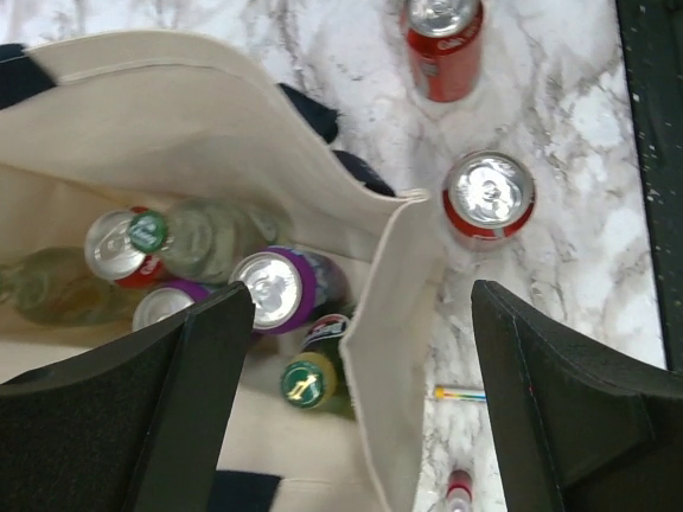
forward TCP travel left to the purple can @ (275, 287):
3.9 inches
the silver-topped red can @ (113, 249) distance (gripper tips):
11.2 inches
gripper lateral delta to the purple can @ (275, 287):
2.7 inches left
